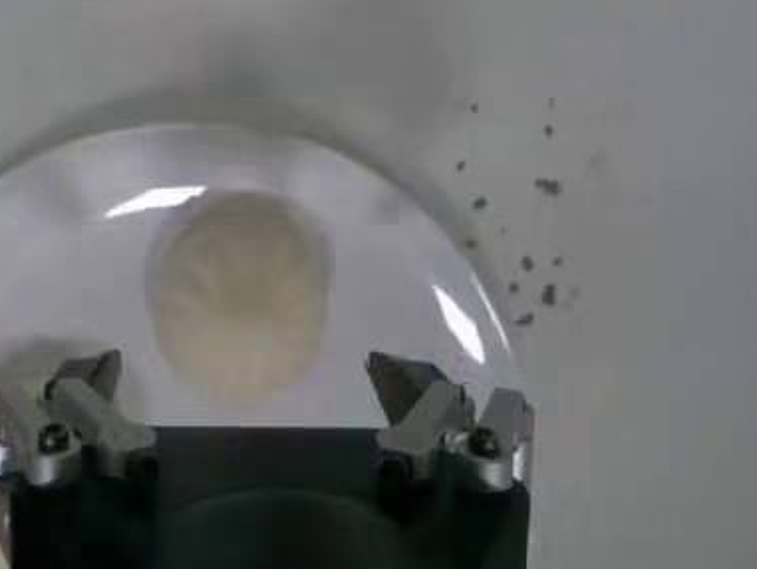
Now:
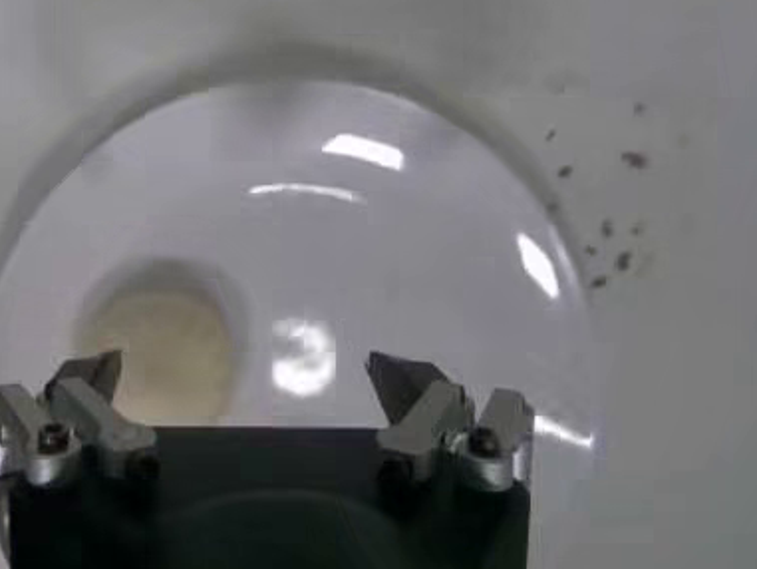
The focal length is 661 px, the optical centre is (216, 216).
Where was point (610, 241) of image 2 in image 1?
[533, 276]
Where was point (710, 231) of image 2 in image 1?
[631, 258]
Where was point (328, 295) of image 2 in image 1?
[234, 359]
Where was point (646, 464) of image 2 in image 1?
[590, 513]
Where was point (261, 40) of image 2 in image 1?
[141, 81]
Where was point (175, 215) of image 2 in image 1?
[53, 282]
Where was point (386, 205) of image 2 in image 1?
[290, 255]
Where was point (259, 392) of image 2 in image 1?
hidden
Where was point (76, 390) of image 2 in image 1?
on the gripper
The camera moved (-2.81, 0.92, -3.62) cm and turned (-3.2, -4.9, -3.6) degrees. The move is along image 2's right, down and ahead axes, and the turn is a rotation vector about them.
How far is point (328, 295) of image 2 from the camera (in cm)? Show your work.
In image 1: (234, 359)
Lens distortion: small
Without the rotation = (234, 359) rotated by (3.2, 4.9, 3.6) degrees = (282, 324)
Parallax in x = 282 − 328 = -46 px
Pixels from centre = 282 − 216 = 66 px
Depth = (focal length × move right − pixels from centre × move ahead) ÷ parallax = (661 × (-2.81) − 66 × (-3.62)) ÷ (-46) = (-1857.41 − (-238.92)) ÷ (-46) = -1618.49 ÷ (-46) = 35.2 cm
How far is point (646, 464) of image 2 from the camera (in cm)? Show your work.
In image 1: (590, 513)
Lens distortion: small
Without the rotation = (590, 513) rotated by (3.2, 4.9, 3.6) degrees = (639, 509)
Parallax in y = 509 − 464 = 45 px
Pixels from centre = 509 − 216 = 293 px
Depth = (focal length × move down − pixels from centre × move ahead) ÷ parallax = (661 × 0.92 − 293 × (-3.62)) ÷ 45 = (608.12 − (-1060.66)) ÷ 45 = 1668.78 ÷ 45 = 37.1 cm
